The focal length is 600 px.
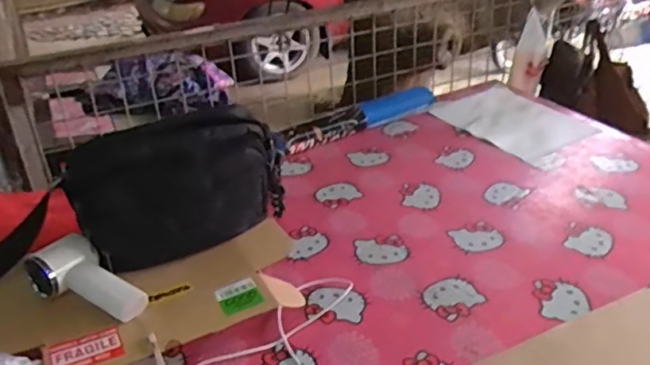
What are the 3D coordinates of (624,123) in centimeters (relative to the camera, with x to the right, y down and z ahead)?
(80.2, -15.8, 159.1)

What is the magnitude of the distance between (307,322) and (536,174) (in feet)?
1.83

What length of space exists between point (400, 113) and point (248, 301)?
696 millimetres

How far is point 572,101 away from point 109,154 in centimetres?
124.3

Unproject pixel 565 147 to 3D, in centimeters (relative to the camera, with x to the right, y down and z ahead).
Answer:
(47.7, -6.9, 118.0)

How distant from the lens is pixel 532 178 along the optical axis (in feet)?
3.54

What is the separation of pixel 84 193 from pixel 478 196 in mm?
638

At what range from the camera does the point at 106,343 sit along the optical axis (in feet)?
2.21

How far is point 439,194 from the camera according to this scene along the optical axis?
3.436ft

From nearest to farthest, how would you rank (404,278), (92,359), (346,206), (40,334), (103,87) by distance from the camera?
1. (92,359)
2. (40,334)
3. (404,278)
4. (346,206)
5. (103,87)

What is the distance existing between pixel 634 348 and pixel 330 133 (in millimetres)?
705

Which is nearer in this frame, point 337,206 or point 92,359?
point 92,359

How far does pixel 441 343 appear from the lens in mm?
742

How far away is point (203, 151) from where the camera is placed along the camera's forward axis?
75.6 centimetres

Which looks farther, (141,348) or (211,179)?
(211,179)

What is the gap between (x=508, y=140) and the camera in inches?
47.56

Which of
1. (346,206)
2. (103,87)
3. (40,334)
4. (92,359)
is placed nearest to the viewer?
(92,359)

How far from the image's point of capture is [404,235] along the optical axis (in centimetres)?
94.7

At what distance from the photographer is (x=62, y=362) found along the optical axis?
2.147 ft

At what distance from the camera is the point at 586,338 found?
0.73 metres

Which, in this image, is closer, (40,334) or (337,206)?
(40,334)

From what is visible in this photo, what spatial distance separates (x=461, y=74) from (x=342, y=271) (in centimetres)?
78.6

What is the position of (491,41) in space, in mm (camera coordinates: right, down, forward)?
(413, -350, 1476)
